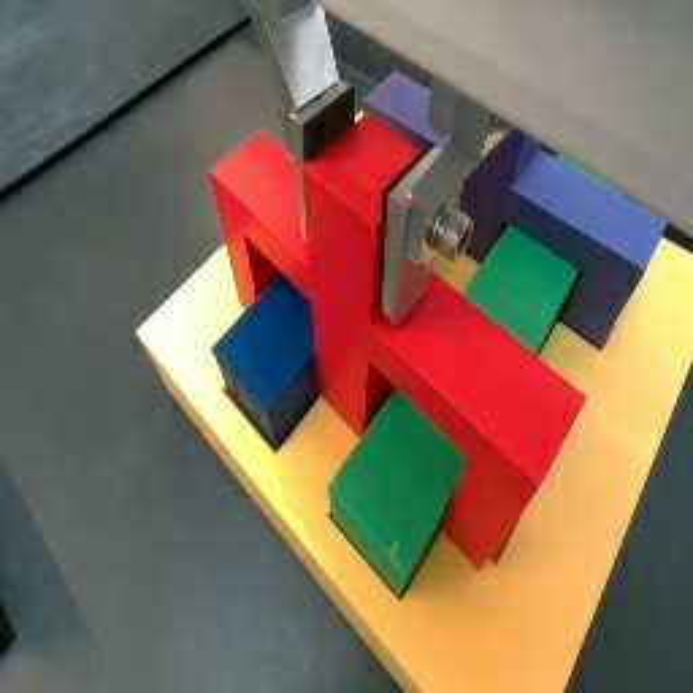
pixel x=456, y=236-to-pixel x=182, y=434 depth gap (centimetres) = 15.6
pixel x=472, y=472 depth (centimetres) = 14.1
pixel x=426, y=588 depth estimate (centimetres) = 16.9
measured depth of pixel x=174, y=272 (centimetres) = 32.0
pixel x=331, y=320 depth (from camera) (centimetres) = 16.3
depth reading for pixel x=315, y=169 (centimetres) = 12.9
